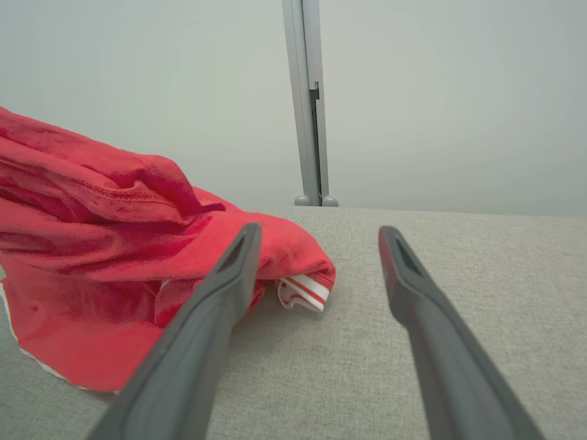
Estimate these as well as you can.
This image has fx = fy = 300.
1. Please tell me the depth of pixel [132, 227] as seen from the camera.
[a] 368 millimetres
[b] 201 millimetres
b
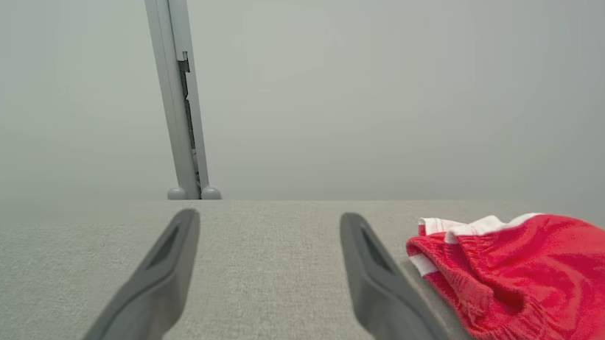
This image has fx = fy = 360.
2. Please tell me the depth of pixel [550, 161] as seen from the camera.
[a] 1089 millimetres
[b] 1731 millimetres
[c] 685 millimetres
c
